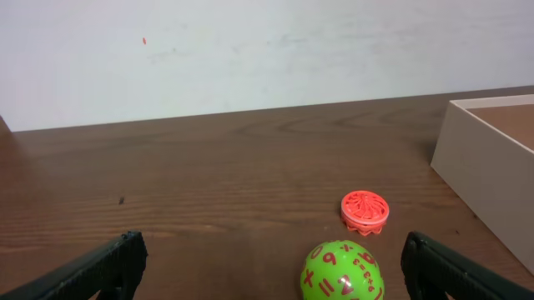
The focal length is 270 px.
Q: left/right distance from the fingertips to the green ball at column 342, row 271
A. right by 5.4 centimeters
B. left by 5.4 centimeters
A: A
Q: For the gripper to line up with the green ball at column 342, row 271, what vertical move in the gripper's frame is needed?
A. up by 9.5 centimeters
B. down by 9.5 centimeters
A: B
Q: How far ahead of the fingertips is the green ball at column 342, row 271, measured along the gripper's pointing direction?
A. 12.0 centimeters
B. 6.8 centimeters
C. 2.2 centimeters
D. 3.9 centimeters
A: B
